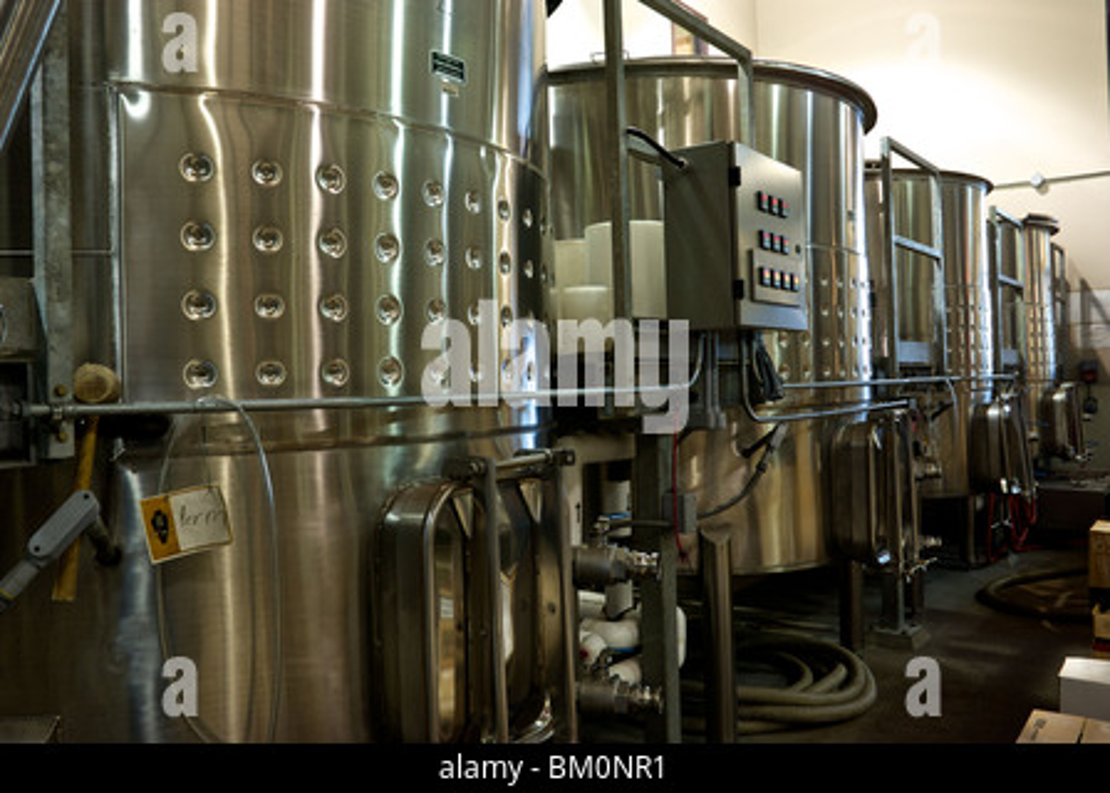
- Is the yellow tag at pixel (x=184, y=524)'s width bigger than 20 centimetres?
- nope
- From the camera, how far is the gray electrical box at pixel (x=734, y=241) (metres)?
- I'd say 4.434 metres.
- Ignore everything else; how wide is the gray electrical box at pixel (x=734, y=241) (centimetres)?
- Around 55.6 centimetres across.
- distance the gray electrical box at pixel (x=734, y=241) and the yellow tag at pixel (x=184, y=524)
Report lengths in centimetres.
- Somewhere around 236.1 centimetres.
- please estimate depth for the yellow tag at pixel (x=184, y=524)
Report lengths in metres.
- Maybe 3.185 metres.
